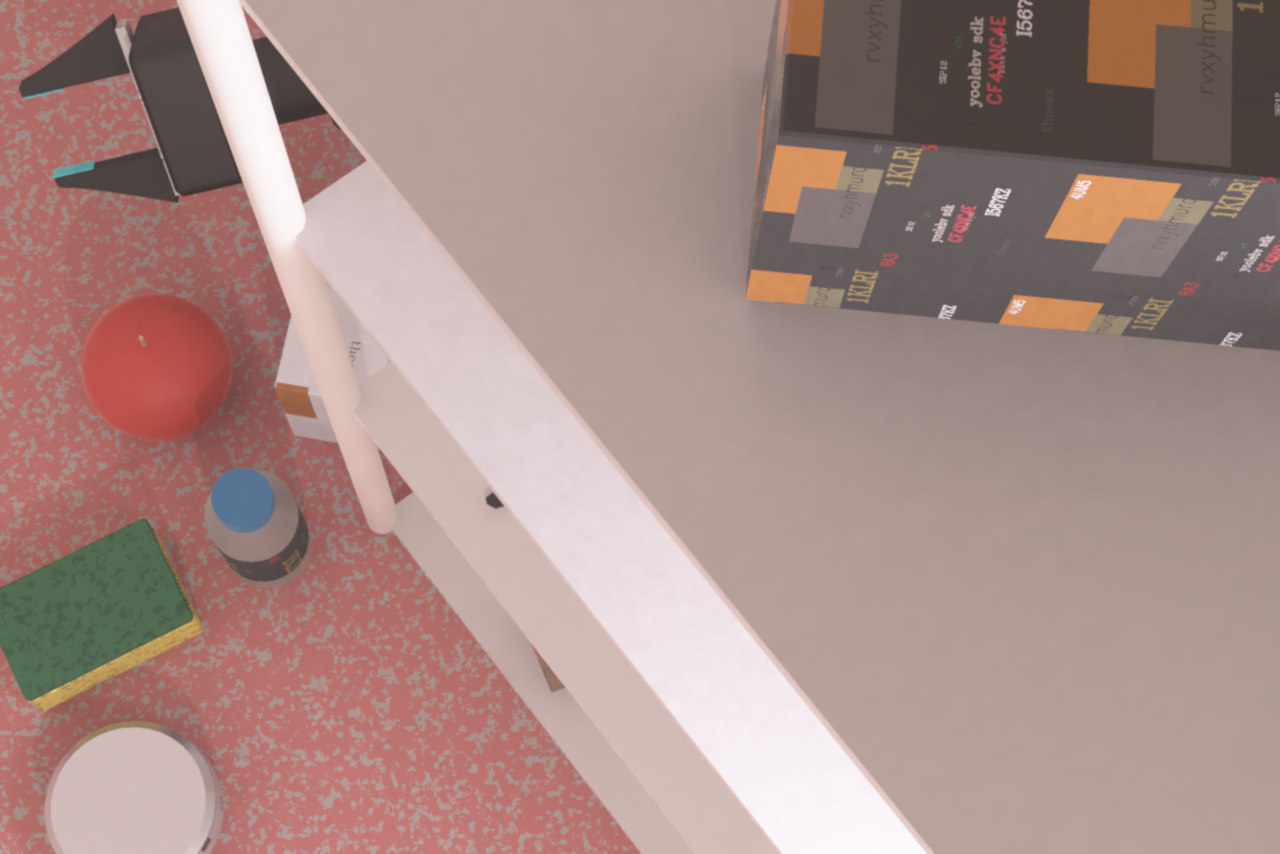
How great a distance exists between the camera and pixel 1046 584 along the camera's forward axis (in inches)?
20.81

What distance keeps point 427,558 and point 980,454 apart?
2.110ft

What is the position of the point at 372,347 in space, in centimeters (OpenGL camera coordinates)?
(-13.7, 4.1, -110.3)

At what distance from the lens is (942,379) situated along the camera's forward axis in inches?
21.42

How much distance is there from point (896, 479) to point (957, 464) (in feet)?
0.052

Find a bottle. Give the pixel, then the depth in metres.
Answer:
[258, 527], 1.067 metres

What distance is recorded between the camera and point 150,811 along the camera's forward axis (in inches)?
42.37

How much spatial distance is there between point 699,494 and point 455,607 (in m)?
0.621

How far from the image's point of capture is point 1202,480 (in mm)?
538

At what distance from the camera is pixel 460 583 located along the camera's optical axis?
1143 millimetres

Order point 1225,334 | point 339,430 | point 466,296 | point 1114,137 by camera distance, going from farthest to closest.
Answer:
point 339,430
point 466,296
point 1225,334
point 1114,137

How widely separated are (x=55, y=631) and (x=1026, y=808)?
0.707 m

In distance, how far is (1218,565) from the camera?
1.743ft

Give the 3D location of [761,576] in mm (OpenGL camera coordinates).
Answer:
(30, -37, -527)

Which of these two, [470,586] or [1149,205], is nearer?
[1149,205]

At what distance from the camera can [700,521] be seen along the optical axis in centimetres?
53.1

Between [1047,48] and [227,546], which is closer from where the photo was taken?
[1047,48]

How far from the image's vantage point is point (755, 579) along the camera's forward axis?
0.527 m
